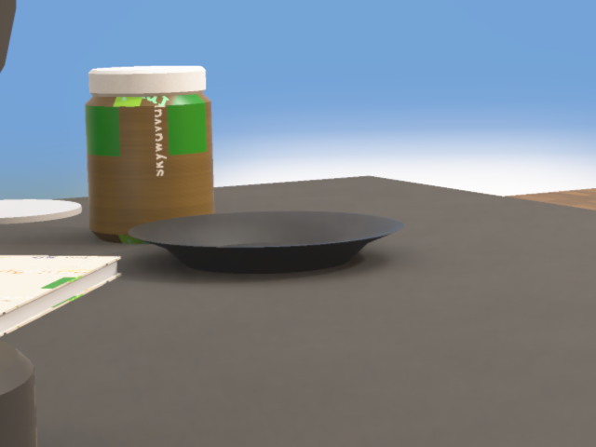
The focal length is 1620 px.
**Tell me how far into the scene the jar at pixel (x=147, y=148) sits, measured from the camera. Use a full sentence.**
From the viewpoint of this photo, the jar at pixel (x=147, y=148) is 905 millimetres away.

**The plate at pixel (x=266, y=235) is how far from the camera? Use a full sentence.**
From the lens, the plate at pixel (x=266, y=235) is about 889 millimetres away.

**Next, the distance between the jar at pixel (x=147, y=148) and point (x=140, y=276). Use a full sentence.**
The actual distance between the jar at pixel (x=147, y=148) and point (x=140, y=276) is close to 122 millimetres.

**Estimate how far from the lens point (x=116, y=276) is. Use a full sentence.**
Along the camera's viewing axis, point (x=116, y=276) is 800 millimetres out.

**What is the Euclidean distance between point (x=553, y=389) and the plate at pixel (x=266, y=235)? Use a full sentence.**
A straight line from point (x=553, y=389) to the plate at pixel (x=266, y=235) would be 363 millimetres long.

**Give me the range from the camera to point (x=575, y=214). Use a full sentence.**
The distance from the camera to point (x=575, y=214) is 1005 millimetres.

**Next: point (x=553, y=389) or point (x=140, y=276), which is closer to the camera? Use a full sentence.**
Out of point (x=553, y=389) and point (x=140, y=276), closest to the camera is point (x=553, y=389).

**depth of point (x=480, y=198)
Use a full sentence.**
Point (x=480, y=198) is at a depth of 1102 millimetres.

